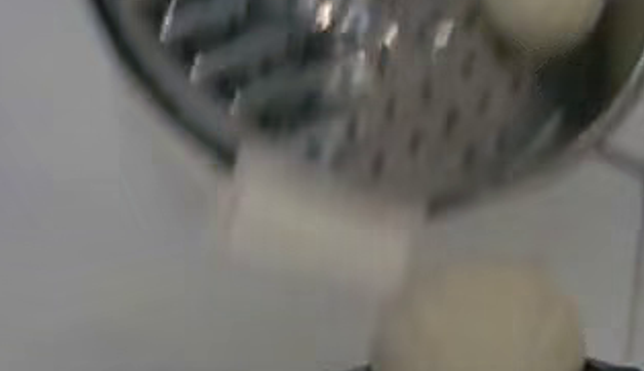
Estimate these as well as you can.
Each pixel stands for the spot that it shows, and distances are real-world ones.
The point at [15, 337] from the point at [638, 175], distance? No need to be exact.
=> 49 cm
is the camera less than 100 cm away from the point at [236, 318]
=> yes
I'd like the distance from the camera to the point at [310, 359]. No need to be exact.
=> 48 cm
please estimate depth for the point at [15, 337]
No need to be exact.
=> 45 cm
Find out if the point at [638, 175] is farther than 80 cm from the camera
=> no
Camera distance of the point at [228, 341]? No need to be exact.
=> 47 cm
